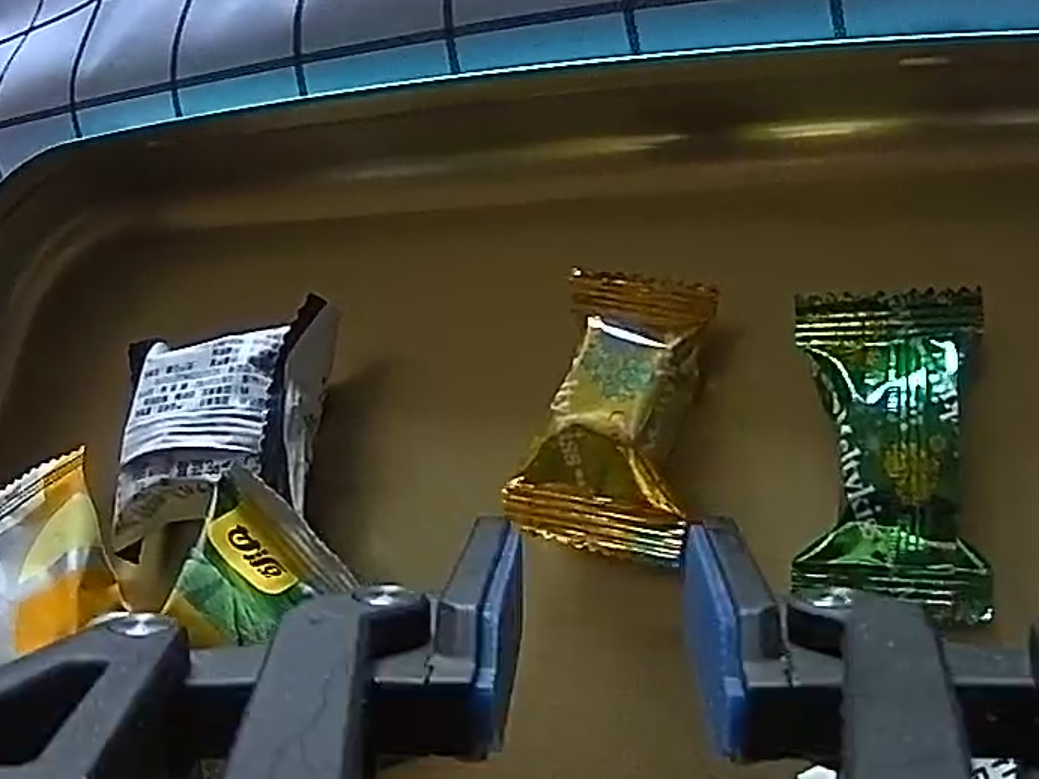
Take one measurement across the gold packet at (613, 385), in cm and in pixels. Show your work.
Actual size ≈ 5.2 cm
Edges: (587, 551), (631, 276)
Apparent size = √((631 − 587)² + (551 − 276)²) = 278 px
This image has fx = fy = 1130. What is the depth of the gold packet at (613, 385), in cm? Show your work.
Depth = focal length × actual size / apparent size = 1130 × 5.2 / 278 = 21.1 cm
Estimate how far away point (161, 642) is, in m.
0.083
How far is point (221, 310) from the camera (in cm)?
25.8
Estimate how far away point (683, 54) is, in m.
0.205
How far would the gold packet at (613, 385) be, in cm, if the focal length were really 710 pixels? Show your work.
Depth = focal length × actual size / apparent size = 710 × 5.2 / 278 = 13.3 cm
